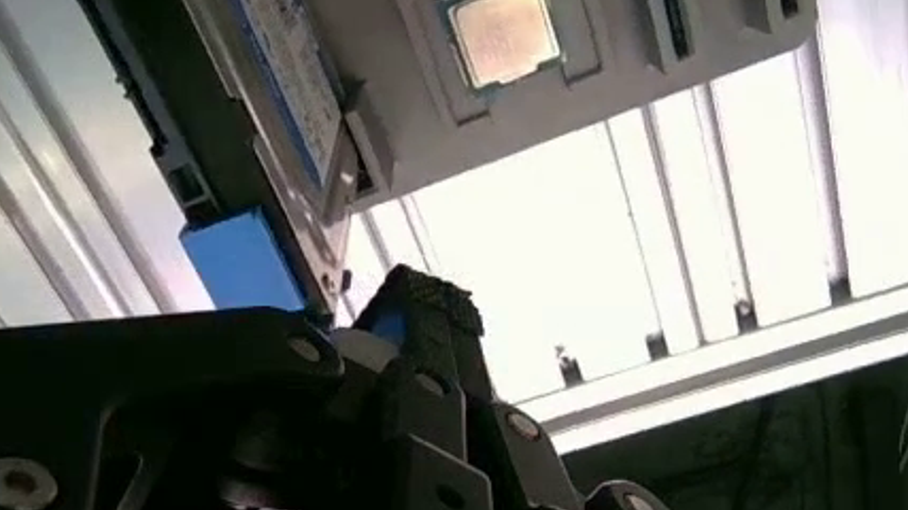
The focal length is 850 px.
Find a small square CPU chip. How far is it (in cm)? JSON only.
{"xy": [496, 18], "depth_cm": 29.4}
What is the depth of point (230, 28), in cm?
19.1
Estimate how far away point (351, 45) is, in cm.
31.2
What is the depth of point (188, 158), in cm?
18.7
